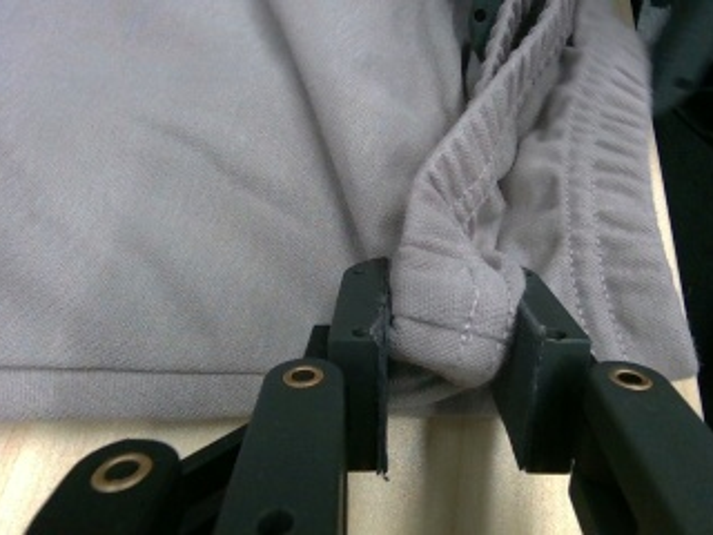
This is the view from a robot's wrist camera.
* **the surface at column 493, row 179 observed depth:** 0.108 m
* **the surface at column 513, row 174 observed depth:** 0.114 m
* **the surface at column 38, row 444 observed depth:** 0.095 m
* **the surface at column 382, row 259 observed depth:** 0.097 m
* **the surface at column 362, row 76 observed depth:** 0.128 m
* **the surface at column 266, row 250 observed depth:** 0.105 m
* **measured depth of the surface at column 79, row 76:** 0.135 m
